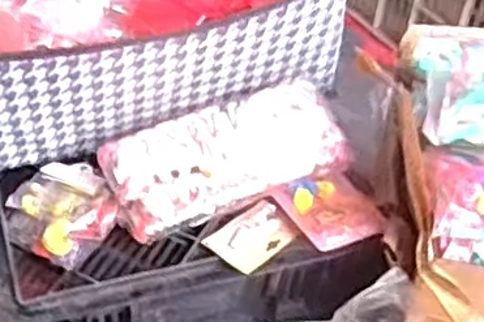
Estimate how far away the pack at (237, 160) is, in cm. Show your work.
Edges: (115, 200), (333, 116)
Physical size ≈ 22.8 cm
Apparent size = √((333 - 115)² + (200 - 116)²) = 234 px
Focal length ≈ 820 px
Distance = focal length · physical size / apparent size = 820 · 22.8 / 234 = 79.9 cm
